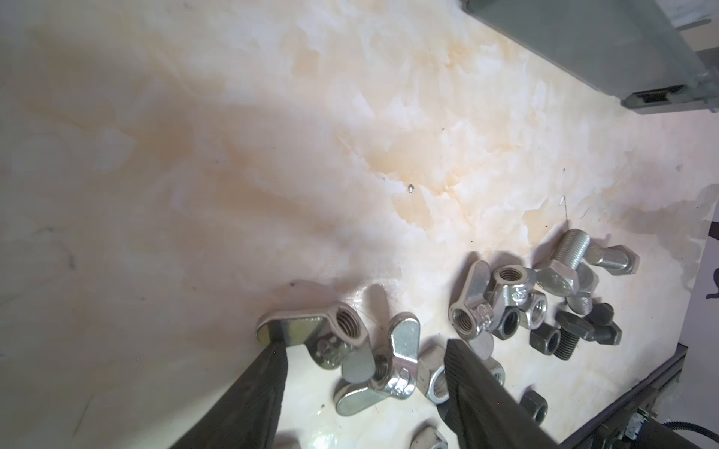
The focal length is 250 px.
What's the approach distance from the fingertips to the black nut @ (545,335)? Reply in plain English.
6.8 cm.

Please report the distance between the fingertips and the silver nut @ (533,311). Reply in plain English.
Around 13.8 cm to the silver nut @ (533,311).

In order to align with the black nut @ (545,335), should the arm translate left or right? Reply in plain English.
The black nut @ (545,335)? right.

